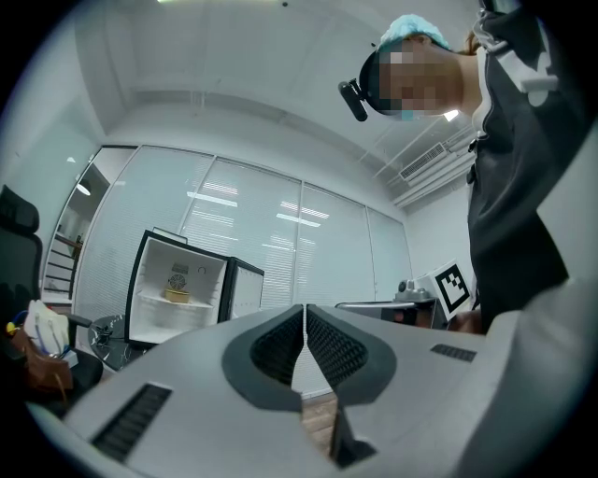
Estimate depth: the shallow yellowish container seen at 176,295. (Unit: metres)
0.473
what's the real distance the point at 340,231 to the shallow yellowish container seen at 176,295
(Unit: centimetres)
165.8
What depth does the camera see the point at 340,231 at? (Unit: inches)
67.9
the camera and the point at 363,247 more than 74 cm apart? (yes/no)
Yes
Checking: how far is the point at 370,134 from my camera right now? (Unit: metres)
1.890
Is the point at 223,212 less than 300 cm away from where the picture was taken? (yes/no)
Yes
